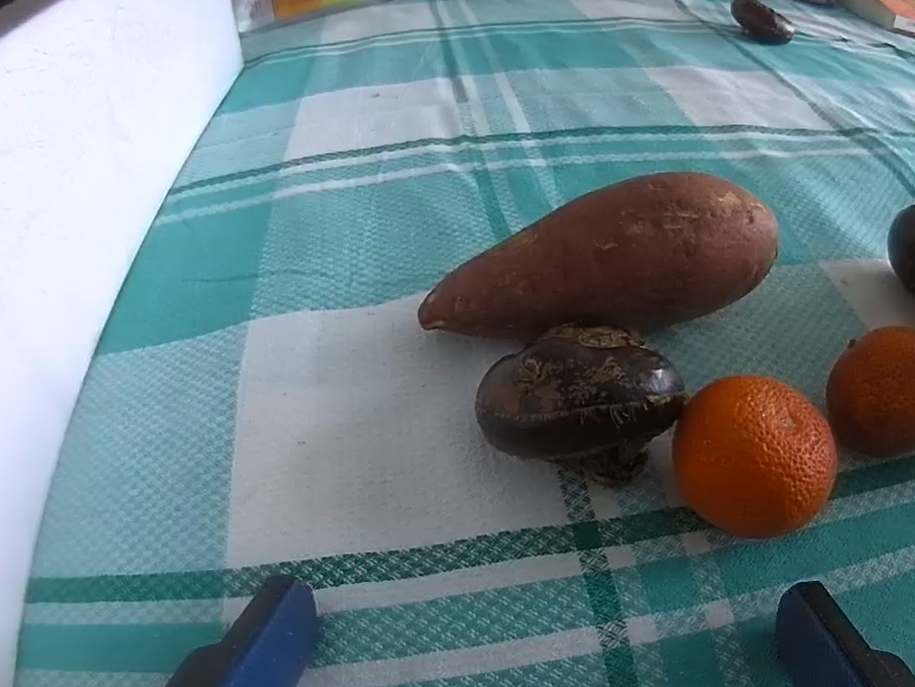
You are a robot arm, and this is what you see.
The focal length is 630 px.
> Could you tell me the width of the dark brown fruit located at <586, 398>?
approx. 3.8 cm
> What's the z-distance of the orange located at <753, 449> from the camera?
approx. 11.1 cm
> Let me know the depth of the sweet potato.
approx. 13.9 cm
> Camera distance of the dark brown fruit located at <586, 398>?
approx. 11.6 cm
